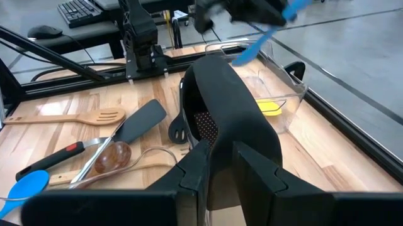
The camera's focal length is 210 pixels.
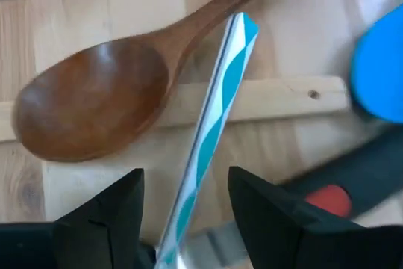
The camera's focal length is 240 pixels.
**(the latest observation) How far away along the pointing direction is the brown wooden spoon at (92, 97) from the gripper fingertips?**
0.5 cm.

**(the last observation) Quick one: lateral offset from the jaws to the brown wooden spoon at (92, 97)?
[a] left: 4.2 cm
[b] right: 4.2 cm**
a

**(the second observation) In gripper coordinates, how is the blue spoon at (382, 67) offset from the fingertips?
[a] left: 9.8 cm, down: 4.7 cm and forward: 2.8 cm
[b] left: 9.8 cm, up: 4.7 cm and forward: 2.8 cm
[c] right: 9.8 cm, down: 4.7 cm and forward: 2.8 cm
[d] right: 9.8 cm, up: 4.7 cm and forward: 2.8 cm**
d

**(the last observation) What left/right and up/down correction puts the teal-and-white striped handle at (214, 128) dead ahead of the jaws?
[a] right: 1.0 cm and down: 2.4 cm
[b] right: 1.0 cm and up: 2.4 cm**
b

